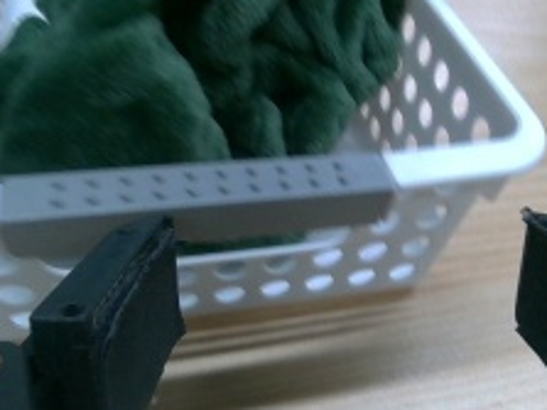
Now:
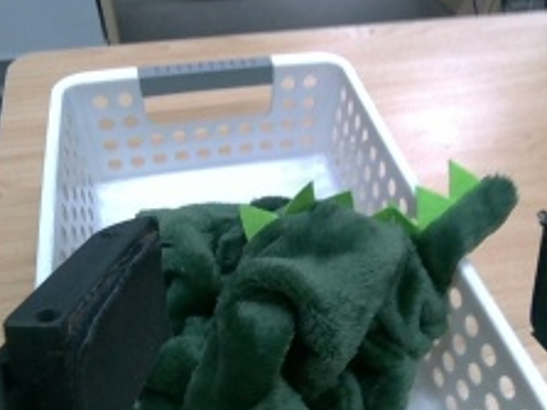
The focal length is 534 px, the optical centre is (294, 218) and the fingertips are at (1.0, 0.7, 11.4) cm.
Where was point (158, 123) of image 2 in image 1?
out of view
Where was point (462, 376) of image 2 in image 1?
[406, 120]
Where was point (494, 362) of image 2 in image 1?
[447, 81]
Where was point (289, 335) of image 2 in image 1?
out of view
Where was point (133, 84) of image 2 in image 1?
out of view
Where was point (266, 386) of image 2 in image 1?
[132, 6]
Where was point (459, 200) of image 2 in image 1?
out of view
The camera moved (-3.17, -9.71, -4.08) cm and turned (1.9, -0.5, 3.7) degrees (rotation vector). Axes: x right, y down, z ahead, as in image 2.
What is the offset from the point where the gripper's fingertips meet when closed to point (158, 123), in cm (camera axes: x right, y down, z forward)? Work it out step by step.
In image 1: out of view, so can't triangulate
Estimated depth ≈ 32.8 cm
Right of the camera = (x - centre x) · depth / focal length = (158 - 294) · 32.8 / 534 = -8.4 cm
Down from the camera = (y - centre y) · depth / focal length = (123 - 218) · 32.8 / 534 = -5.8 cm
From the fingertips = (right, down, depth) - fingertips = (-8.4, -5.8, 32.8) - (1.0, 0.7, 11.4) = (-9.4, -6.5, 21.4) cm
Is that point where the fingertips would close? no
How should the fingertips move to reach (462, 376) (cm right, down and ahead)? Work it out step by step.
In image 1: (406, 120)
Lens distortion: small
Without the rotation = (406, 120) rotated by (-1.9, 0.5, -3.7) degrees = (404, 131)
Shift in y = 131 - 376 = -245 px
Pixels from centre = 131 - 218 = -87 px
Depth = (focal length · move down - pixels from centre · move ahead) / shift = (534 · (-9.71) - (-87) · (-4.08)) / (-245) = (-5185.14 - 354.96) / (-245) = -5540.1 / (-245) = 22.6 cm
Right of the camera = (x - centre x) · depth / focal length = (462 - 294) · 22.6 / 534 = 7.1 cm
Down from the camera = (y - centre y) · depth / focal length = (376 - 218) · 22.6 / 534 = 6.7 cm
From the fingertips = (right, down, depth) - fingertips = (7.1, 6.7, 22.6) - (1.0, 0.7, 11.4) = (6.1, 6.0, 11.2) cm
Is that point where the fingertips would close? no
